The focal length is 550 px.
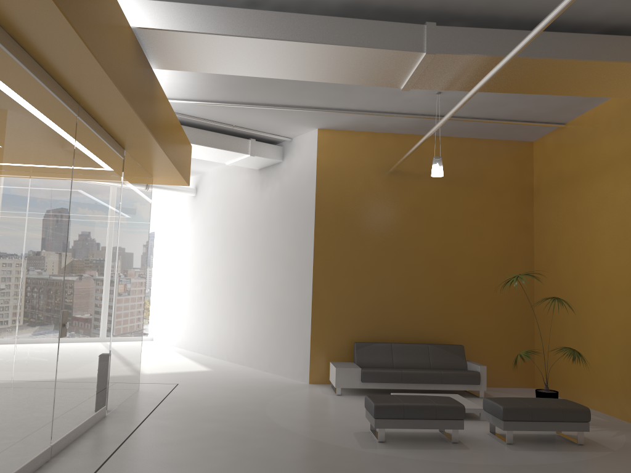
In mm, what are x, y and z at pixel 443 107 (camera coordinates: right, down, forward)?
(2001, -2010, 8509)

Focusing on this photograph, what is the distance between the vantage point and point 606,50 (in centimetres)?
569

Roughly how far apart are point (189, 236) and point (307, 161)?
551cm

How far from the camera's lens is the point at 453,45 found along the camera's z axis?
5.54 meters

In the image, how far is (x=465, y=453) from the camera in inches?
217

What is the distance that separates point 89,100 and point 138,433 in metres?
3.47

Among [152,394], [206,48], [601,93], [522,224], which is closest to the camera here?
[206,48]

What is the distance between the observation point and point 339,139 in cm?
985

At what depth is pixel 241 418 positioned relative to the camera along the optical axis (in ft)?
22.0

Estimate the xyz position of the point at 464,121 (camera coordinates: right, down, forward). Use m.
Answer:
(2.45, -1.89, 8.94)

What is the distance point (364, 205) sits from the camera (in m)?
9.77

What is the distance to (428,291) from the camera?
972 cm

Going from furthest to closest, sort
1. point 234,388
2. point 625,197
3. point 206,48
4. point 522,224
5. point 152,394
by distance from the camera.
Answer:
point 522,224 > point 234,388 > point 152,394 > point 625,197 > point 206,48

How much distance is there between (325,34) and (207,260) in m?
8.67

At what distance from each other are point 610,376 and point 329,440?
14.3 feet

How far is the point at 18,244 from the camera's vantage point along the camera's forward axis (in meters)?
4.10

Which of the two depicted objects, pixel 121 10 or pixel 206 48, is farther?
pixel 206 48

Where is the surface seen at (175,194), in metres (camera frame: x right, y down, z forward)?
(-3.97, -1.18, 15.46)

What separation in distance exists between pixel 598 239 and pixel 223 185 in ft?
26.5

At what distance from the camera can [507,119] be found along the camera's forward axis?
8.99 m

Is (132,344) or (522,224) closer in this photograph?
(132,344)

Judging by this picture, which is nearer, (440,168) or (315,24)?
(315,24)

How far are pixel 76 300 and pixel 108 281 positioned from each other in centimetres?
110
